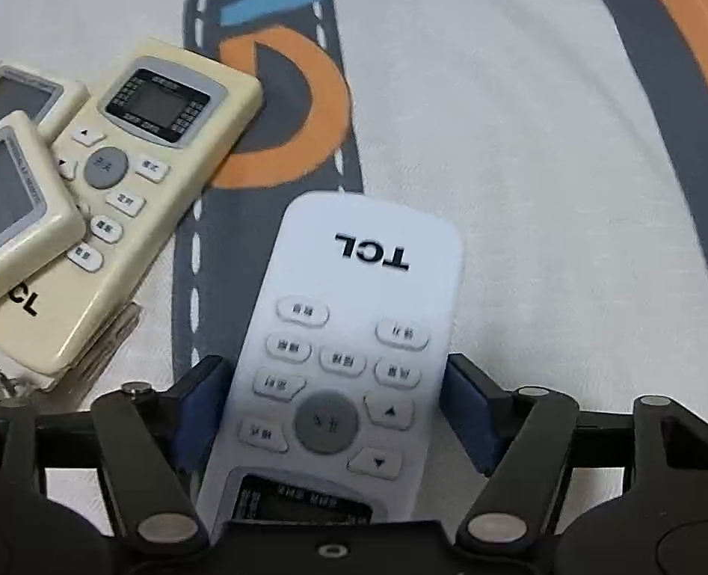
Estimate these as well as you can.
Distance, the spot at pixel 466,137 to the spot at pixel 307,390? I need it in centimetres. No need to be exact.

11

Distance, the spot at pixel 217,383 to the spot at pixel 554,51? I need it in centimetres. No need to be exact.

18

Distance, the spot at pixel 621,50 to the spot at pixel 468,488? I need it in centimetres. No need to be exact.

18

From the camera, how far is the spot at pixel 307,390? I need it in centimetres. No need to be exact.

13

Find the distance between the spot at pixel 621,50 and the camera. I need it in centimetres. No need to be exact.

20

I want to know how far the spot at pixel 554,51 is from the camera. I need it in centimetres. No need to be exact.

20

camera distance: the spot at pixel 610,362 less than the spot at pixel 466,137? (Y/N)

Y

